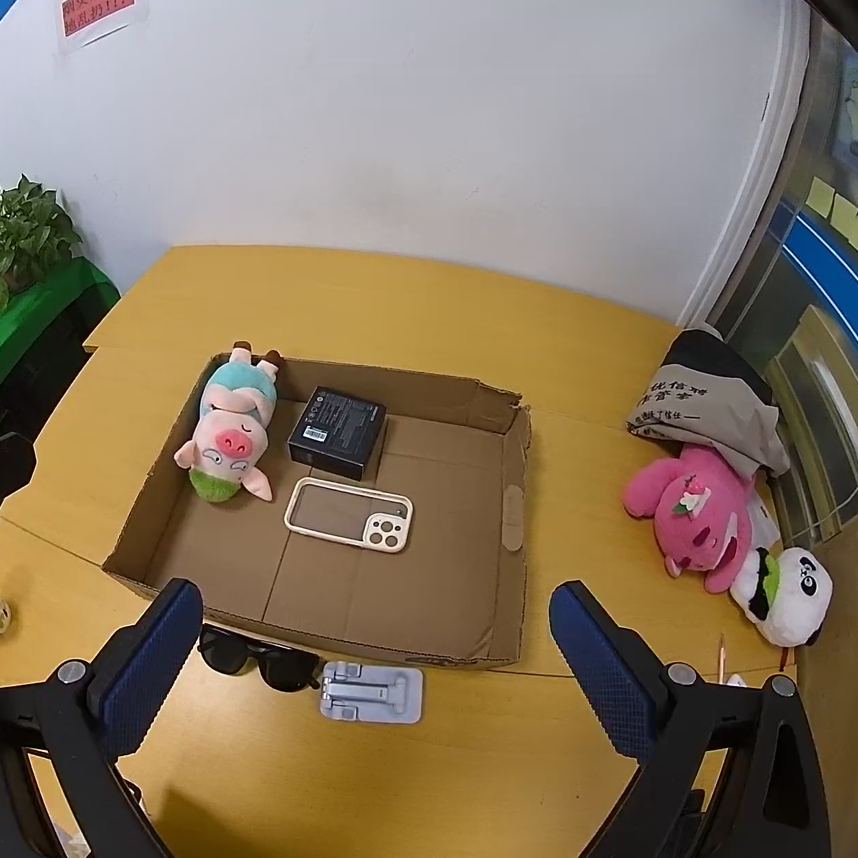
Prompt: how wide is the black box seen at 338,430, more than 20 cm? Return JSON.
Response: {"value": false}

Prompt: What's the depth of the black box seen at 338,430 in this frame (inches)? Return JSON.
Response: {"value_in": 21.0}

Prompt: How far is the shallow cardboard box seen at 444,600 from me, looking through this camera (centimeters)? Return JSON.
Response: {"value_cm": 46.1}

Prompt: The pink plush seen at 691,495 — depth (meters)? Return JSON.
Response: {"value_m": 0.427}

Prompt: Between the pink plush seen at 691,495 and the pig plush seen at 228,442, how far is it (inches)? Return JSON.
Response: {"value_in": 22.5}

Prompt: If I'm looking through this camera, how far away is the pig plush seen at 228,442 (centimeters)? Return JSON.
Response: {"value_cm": 46.1}

